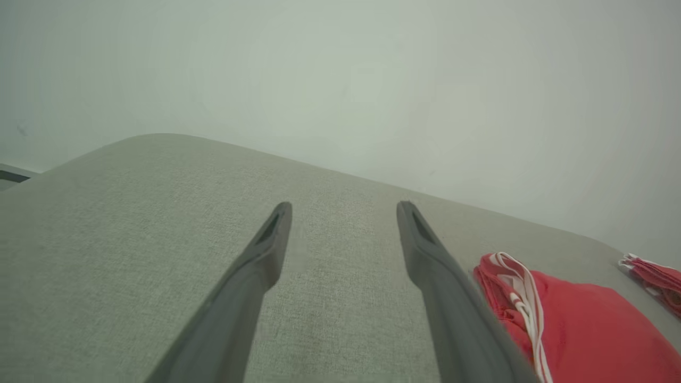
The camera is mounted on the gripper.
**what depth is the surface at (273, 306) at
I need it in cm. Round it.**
I'd say 21 cm.

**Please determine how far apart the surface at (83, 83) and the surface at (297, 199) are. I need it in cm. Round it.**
About 63 cm apart.

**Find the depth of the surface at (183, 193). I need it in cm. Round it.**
Roughly 30 cm from the viewpoint.

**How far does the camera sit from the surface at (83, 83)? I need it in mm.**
Depth: 552 mm.

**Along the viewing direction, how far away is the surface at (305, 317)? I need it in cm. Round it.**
Roughly 21 cm from the viewpoint.

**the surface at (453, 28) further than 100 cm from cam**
No

